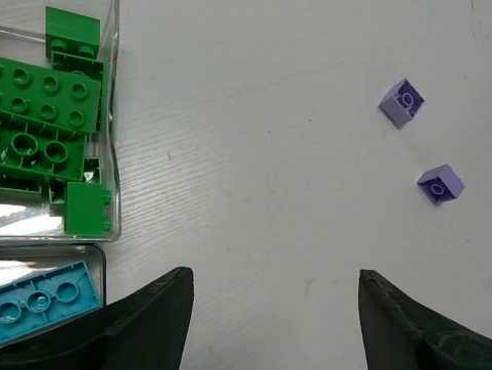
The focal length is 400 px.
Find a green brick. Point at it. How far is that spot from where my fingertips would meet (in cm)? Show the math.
Where the fingertips would meet: at (273, 278), depth ≈ 14.9 cm
Green brick: at (58, 98), depth ≈ 23.5 cm
Forward = object depth − fingertip depth = 23.5 − 14.9 = 8.6 cm
Right of the fingertips ≈ -13.1 cm
Down from the fingertips ≈ -9.6 cm
Total distance = √(forward² + right² + down²) = √(8.6² + (-13.1)² + (-9.6)²) = 18.4 cm
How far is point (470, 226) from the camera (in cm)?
44.4
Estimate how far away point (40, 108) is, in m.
0.23
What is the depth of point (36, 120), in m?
0.23
